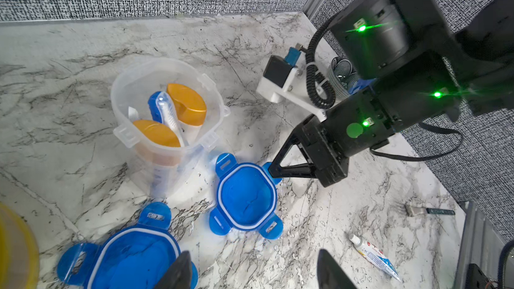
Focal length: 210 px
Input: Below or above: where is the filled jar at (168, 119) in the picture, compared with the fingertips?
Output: In the picture, the filled jar at (168, 119) is above the fingertips.
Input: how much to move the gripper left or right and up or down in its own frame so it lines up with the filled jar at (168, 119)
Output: Go 6.6 cm left and 2.6 cm up.
